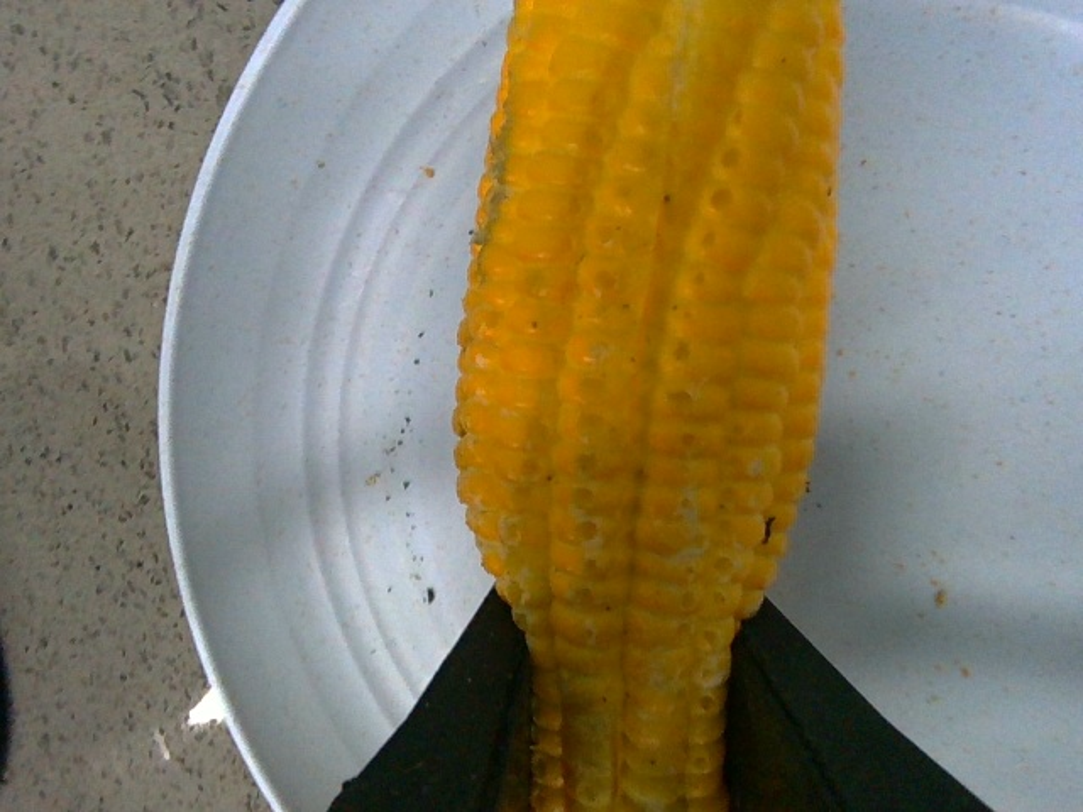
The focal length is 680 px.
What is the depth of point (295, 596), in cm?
13.3
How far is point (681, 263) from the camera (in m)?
0.069
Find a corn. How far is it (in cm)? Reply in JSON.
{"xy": [645, 329], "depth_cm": 7.0}
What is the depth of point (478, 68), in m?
0.117
